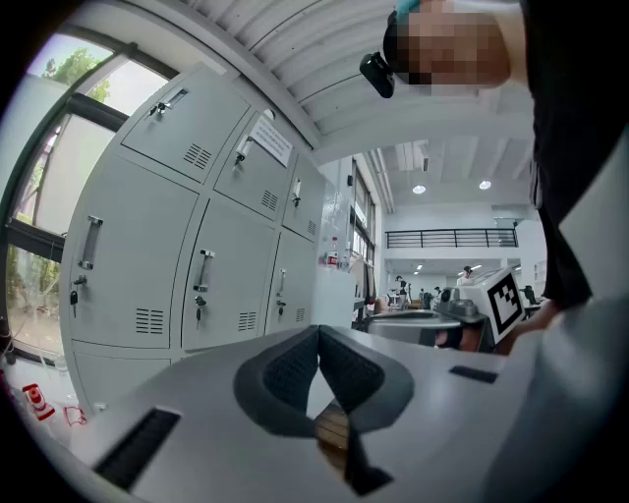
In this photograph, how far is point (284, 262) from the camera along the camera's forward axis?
60.7 centimetres

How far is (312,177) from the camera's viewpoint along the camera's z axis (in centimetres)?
79.4

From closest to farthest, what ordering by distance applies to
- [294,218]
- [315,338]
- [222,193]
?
[315,338], [222,193], [294,218]

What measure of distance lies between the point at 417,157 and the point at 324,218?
198.50 inches

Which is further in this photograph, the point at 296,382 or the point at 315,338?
the point at 315,338

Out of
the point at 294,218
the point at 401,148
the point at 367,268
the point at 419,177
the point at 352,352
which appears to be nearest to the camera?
the point at 352,352

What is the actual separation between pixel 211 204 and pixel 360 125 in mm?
1781

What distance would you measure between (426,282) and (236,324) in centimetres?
634.5

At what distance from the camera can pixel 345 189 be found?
8.117ft

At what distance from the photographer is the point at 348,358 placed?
0.238ft

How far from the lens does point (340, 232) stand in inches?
44.64

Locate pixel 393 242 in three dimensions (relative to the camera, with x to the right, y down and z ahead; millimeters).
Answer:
(2987, -350, 5255)

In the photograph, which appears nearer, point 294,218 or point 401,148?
point 294,218

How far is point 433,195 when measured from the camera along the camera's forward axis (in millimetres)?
4423

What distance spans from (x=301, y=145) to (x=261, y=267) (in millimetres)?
1496

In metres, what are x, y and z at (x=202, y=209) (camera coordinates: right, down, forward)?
(-0.309, -0.115, 0.345)

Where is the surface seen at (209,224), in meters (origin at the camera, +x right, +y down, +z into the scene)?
(-0.294, -0.075, 0.361)

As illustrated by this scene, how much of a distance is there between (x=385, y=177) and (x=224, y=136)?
5489mm

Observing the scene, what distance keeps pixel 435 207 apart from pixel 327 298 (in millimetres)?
6139

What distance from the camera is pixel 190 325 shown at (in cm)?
29.3

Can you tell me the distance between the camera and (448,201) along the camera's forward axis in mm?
4256

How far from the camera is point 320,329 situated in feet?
0.327

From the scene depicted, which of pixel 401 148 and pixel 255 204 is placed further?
pixel 401 148
